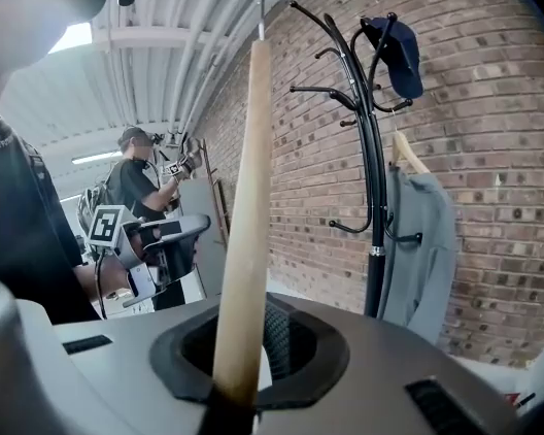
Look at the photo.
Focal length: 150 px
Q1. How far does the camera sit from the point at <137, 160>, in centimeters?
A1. 60.3cm

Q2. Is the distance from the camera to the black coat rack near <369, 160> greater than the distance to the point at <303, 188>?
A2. nope

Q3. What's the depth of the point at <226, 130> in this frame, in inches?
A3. 58.0in

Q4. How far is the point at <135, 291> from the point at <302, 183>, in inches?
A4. 36.0in

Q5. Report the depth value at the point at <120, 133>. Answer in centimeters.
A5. 184.0cm

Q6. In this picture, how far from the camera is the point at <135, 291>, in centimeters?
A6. 16.3cm

